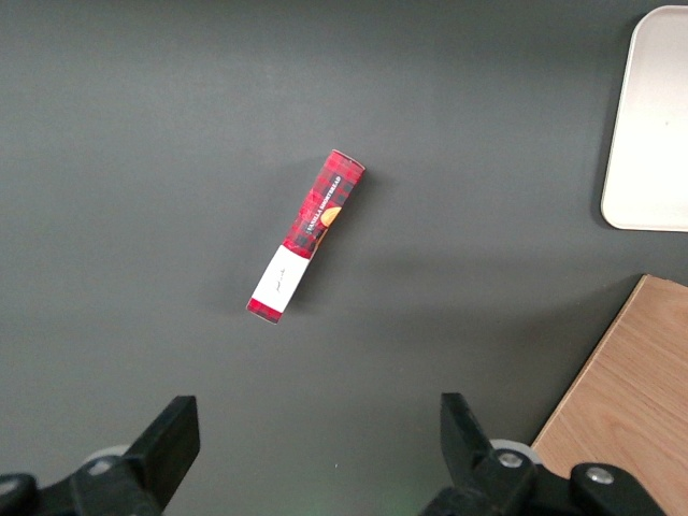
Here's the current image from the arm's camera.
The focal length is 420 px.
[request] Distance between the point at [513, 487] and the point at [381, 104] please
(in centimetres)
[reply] Approx. 49.3 cm
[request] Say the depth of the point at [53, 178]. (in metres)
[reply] Approx. 0.534 m
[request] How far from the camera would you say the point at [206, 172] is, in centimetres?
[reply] Approx. 53.3 cm
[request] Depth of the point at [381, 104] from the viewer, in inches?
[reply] Approx. 20.3 in
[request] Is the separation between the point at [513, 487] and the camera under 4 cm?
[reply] No
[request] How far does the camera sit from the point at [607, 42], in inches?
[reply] Approx. 19.8 in
